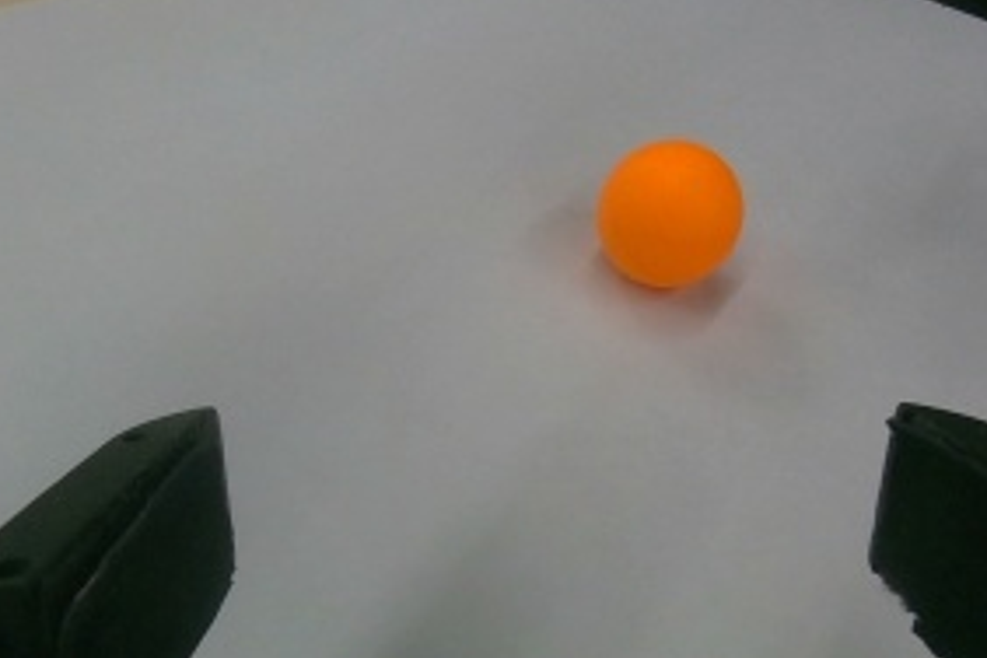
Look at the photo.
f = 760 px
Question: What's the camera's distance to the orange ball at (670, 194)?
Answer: 19.6 cm

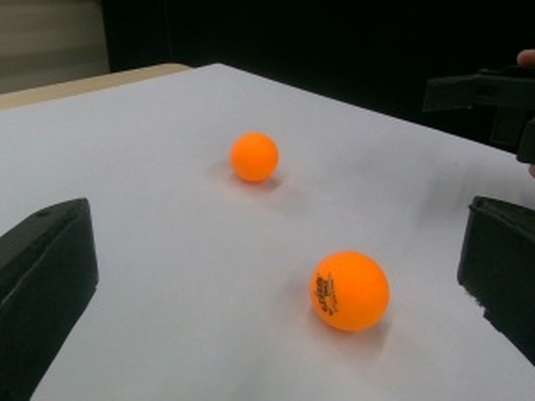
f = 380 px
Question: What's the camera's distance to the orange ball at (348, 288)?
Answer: 18.2 cm

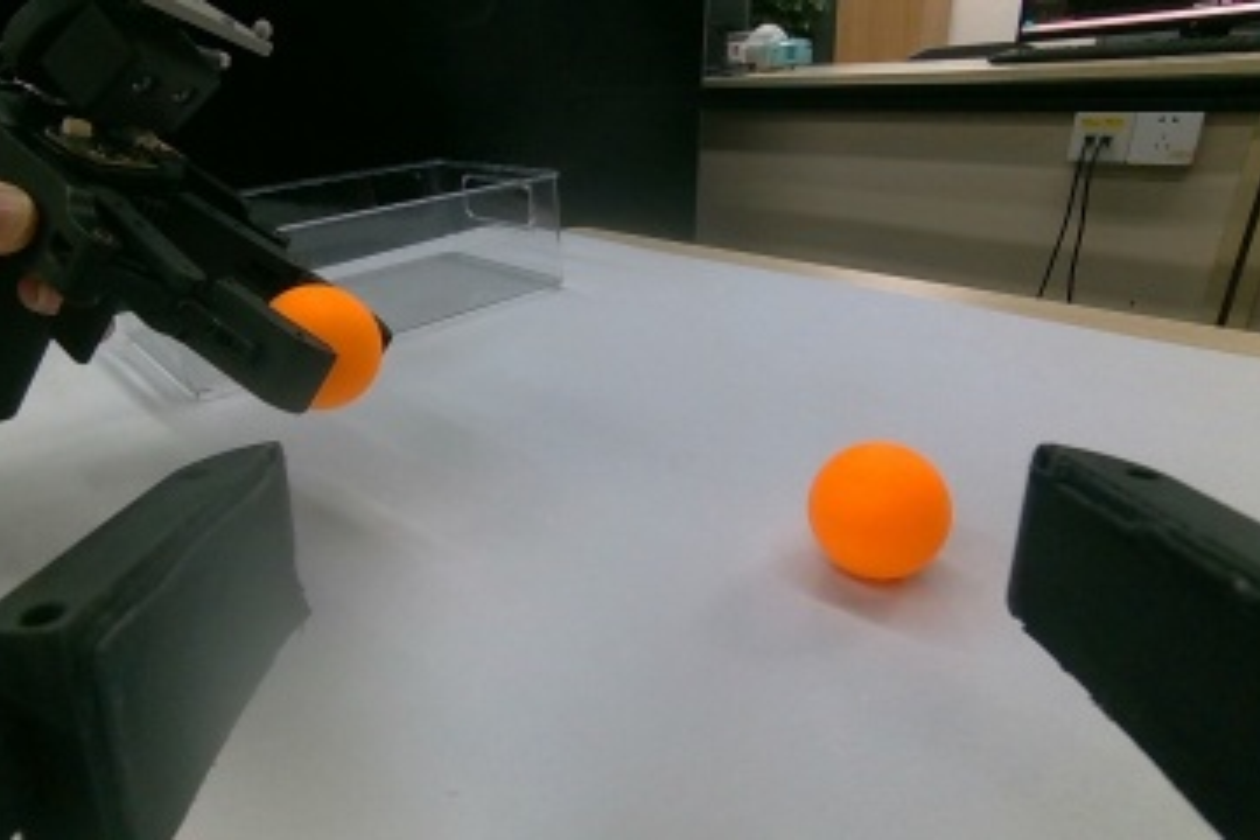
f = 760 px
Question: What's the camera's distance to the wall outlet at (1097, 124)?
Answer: 121.4 cm

